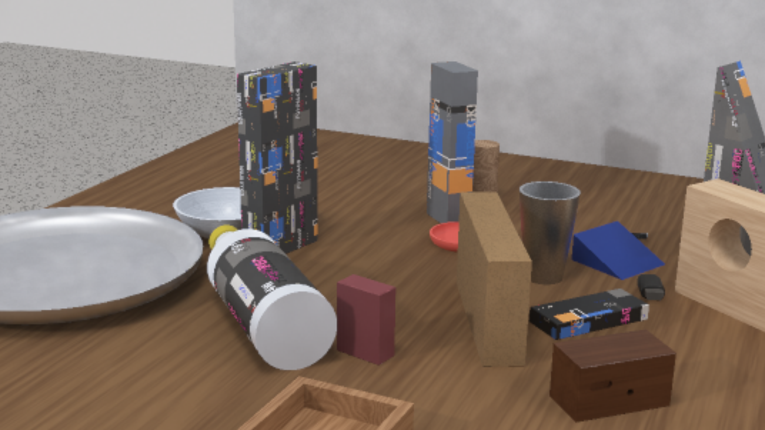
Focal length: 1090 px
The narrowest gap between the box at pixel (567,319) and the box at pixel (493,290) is 0.018 meters.
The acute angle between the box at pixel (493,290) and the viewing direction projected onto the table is 4°.
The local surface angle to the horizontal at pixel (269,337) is 90°.
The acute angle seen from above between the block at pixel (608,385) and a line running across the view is 19°.
